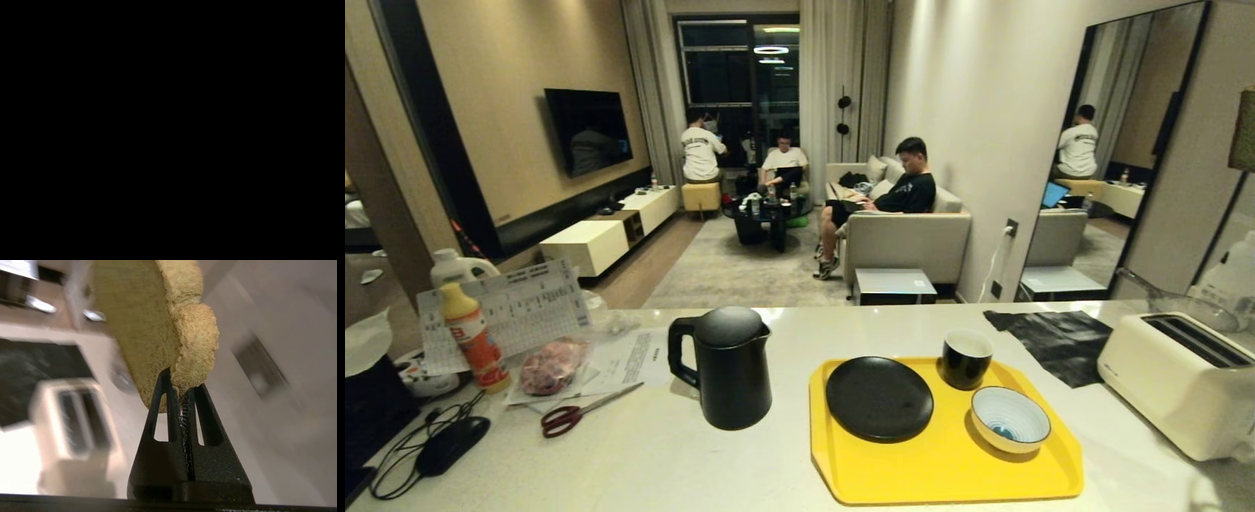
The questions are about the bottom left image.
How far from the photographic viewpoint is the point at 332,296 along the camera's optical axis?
54.5 centimetres

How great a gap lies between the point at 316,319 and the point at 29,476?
758 millimetres

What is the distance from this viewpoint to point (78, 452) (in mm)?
397

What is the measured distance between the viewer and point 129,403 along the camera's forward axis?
2.353 ft

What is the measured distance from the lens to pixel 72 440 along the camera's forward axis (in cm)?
40.1

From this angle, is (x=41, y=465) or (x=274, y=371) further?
(x=274, y=371)

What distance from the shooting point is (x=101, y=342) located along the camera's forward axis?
78.2cm

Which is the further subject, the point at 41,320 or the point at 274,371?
the point at 41,320

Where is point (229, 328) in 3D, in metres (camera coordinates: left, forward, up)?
(-0.196, 0.737, 0.185)

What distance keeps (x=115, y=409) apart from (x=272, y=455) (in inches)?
18.52

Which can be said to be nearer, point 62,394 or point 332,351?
point 62,394

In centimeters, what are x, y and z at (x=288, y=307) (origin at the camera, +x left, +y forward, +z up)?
(-31.6, 61.4, 20.9)

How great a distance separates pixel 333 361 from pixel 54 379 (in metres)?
0.702

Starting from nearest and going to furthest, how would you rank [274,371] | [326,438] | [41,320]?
[326,438]
[274,371]
[41,320]

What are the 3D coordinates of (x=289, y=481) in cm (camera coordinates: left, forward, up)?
(-32.1, 61.6, -25.6)

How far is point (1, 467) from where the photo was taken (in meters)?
0.448

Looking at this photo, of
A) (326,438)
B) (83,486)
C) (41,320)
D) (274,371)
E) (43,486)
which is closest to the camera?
(83,486)

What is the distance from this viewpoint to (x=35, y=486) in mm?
465

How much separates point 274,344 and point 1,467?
726 millimetres

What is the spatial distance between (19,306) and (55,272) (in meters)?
0.528

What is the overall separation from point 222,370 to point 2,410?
63.1cm

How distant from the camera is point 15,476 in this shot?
455mm

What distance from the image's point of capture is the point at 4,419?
493mm
